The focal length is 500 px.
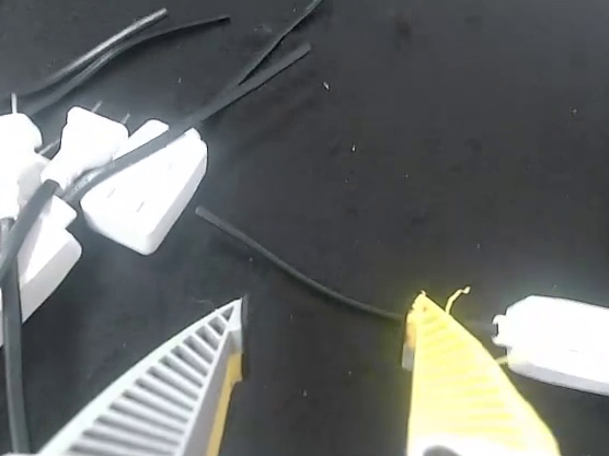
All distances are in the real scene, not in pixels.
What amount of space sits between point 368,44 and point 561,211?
137 mm

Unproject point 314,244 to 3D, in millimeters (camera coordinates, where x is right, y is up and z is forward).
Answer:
(4, -7, 216)

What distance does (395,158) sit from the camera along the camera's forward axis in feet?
0.81

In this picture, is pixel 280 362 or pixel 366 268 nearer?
pixel 280 362

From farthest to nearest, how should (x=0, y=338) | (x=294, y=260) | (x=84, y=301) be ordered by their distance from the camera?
1. (x=294, y=260)
2. (x=84, y=301)
3. (x=0, y=338)

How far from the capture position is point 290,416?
0.598 ft

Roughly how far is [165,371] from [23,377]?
0.10 meters

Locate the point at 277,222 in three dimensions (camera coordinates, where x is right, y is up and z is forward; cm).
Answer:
(-1.2, 0.2, 21.7)

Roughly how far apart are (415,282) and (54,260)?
5.61 inches

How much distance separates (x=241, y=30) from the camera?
268 mm

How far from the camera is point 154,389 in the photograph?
90mm

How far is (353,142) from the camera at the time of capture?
0.809 ft

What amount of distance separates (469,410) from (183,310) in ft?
0.42

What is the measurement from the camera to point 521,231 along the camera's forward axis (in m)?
0.24

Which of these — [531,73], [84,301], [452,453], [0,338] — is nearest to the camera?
[452,453]

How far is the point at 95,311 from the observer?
18.4cm

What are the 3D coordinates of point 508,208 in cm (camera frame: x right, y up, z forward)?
(10.0, 1.0, 24.8)

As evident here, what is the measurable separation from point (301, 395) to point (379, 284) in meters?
0.06

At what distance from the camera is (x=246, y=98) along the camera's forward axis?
0.25 metres

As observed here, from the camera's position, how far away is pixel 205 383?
0.09 m

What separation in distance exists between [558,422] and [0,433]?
203 millimetres

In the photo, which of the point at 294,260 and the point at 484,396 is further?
the point at 294,260

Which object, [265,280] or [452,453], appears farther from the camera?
[265,280]
